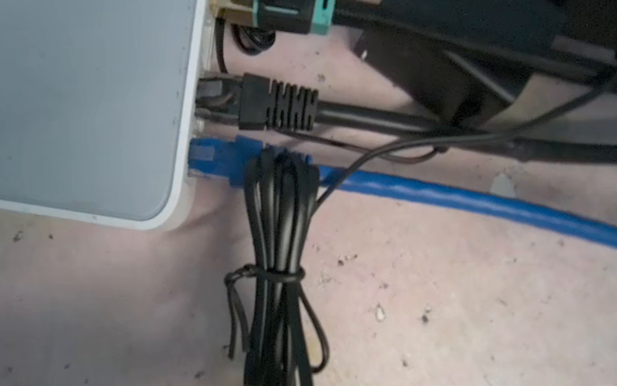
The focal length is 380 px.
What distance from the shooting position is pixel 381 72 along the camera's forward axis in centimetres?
14.8

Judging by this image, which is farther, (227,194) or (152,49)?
(227,194)

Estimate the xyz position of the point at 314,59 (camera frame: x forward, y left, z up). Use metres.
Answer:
(0.144, 0.000, 0.043)

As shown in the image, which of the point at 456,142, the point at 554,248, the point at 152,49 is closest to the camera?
the point at 152,49

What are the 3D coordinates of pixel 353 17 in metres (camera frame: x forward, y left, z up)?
(0.117, -0.011, 0.045)

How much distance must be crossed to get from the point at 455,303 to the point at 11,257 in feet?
0.489

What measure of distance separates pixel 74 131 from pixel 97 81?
0.014 m

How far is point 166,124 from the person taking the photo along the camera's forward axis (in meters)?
0.098

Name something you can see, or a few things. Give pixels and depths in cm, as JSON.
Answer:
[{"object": "switch", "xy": [67, 43], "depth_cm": 9.7}, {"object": "table", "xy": [540, 368], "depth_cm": 14.0}]

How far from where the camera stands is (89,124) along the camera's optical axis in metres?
0.096

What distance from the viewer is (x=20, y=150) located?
3.65 inches

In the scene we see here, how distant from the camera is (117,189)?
0.095 meters

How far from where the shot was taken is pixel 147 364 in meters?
0.111

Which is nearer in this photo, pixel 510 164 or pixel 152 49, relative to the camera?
pixel 152 49

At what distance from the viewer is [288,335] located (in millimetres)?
95

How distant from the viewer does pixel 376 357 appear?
128 millimetres

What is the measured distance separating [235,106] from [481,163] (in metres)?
0.092

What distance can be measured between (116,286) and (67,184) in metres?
0.037
